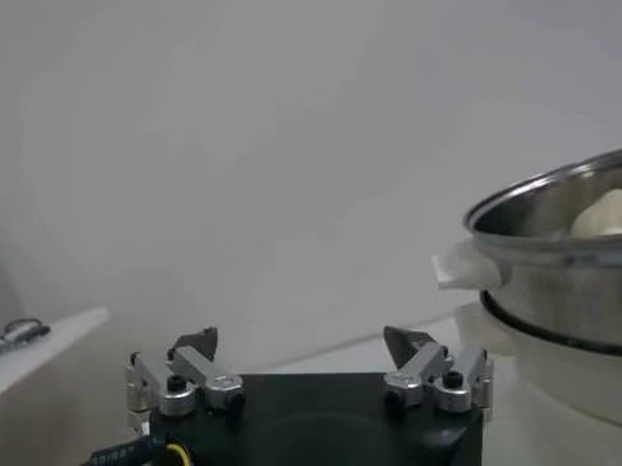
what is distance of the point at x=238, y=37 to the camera It's roughly 67.1 cm from the lens.
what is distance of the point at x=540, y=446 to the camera It's roughly 37.2 cm from the lens.
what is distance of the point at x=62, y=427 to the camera It's roughly 80.6 cm from the lens.
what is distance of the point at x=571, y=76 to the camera It's roughly 65.4 cm from the lens.
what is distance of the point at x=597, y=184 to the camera It's roughly 45.3 cm from the lens.
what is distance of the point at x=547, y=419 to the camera It's roughly 33.4 cm from the lens.
